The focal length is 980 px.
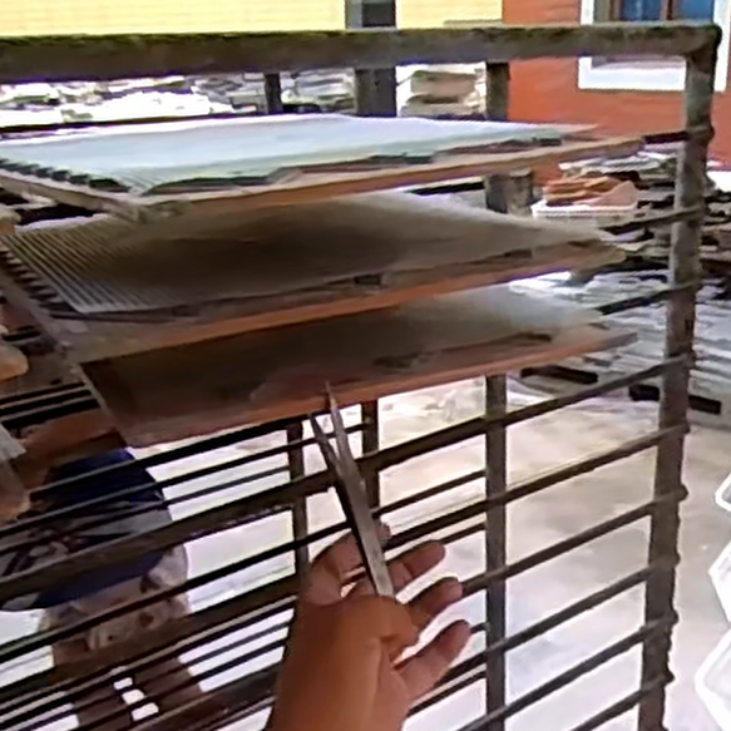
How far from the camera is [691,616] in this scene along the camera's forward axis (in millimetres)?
2608

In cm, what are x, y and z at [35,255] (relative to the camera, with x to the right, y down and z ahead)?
(-17.8, -6.0, 52.8)

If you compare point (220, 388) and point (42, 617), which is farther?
point (42, 617)

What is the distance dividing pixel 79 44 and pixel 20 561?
87.0 centimetres

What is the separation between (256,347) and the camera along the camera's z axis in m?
0.509

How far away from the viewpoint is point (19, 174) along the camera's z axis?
446 mm

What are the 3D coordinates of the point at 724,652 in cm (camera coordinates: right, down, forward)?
(77.3, 61.8, 213.0)

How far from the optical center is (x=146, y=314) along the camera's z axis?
42.1cm

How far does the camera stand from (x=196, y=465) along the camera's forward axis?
1282 mm

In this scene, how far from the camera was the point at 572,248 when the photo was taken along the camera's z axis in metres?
0.522

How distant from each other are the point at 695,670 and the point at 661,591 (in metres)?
1.477

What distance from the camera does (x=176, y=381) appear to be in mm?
486

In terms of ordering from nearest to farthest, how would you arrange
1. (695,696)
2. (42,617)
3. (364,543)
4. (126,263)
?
(364,543) → (126,263) → (42,617) → (695,696)

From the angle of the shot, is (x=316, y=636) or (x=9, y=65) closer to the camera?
(x=9, y=65)

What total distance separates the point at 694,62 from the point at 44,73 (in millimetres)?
448

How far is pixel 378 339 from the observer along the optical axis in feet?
1.812

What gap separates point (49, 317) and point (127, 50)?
12.0cm

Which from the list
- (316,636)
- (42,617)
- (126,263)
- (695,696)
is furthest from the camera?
(695,696)

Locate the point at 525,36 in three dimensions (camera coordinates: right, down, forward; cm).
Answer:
(9.2, -18.8, 55.4)

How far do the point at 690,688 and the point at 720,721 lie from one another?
0.094 metres

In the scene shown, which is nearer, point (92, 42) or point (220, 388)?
point (92, 42)

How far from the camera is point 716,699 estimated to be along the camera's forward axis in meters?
2.098

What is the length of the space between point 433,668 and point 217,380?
7.01 inches
